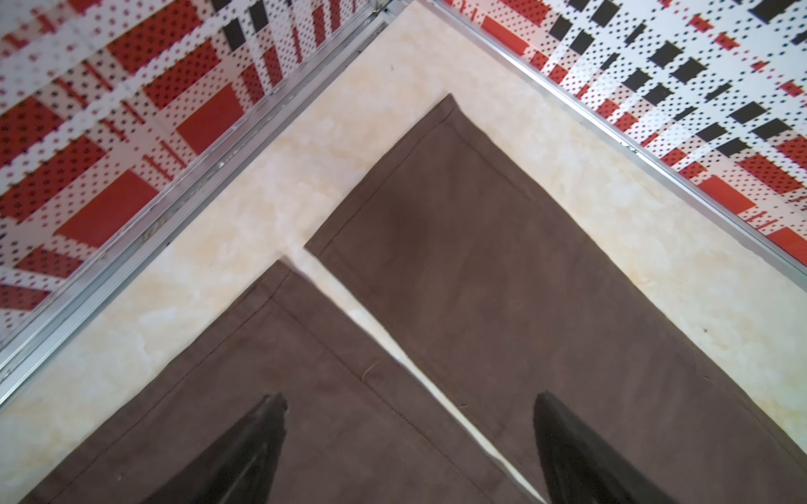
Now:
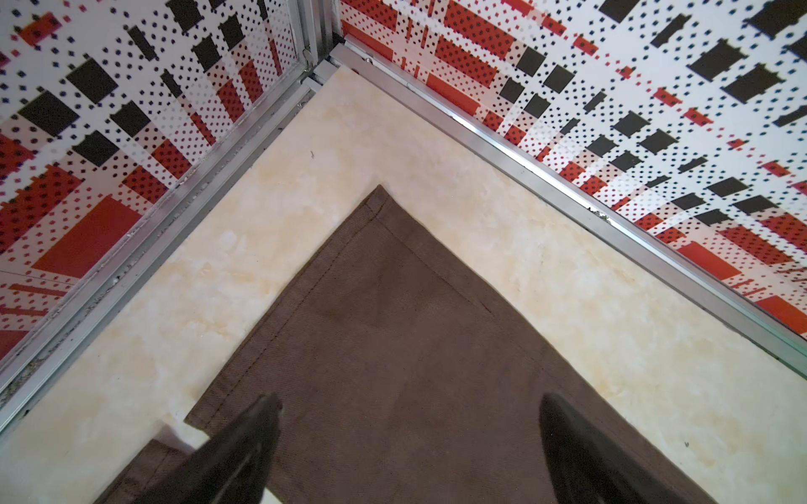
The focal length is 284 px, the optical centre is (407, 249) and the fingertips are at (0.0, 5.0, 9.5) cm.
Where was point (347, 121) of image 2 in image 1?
[420, 44]
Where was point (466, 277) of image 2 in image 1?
[520, 176]
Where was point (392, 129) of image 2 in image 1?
[457, 54]
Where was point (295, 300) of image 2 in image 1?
[383, 175]
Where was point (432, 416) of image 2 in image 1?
[494, 275]
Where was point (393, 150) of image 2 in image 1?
[458, 71]
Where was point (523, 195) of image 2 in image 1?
[567, 119]
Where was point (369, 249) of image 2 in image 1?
[441, 143]
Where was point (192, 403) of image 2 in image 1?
[304, 241]
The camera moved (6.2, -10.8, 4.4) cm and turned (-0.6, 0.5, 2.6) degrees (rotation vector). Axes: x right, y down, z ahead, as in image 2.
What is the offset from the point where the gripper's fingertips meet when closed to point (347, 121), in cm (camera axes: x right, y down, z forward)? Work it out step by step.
In image 1: (420, 44)
Lens distortion: small, but non-square pixels can throw off triangulation
Depth by eye ≈ 28.6 cm
Right of the camera ≈ -6.1 cm
Down from the camera ≈ -12.1 cm
From the fingertips = (right, down, depth) − fingertips = (-6.1, -12.1, 28.6) − (0.0, 5.0, 9.5) = (-6.1, -17.1, 19.1) cm
Between the fingers? no
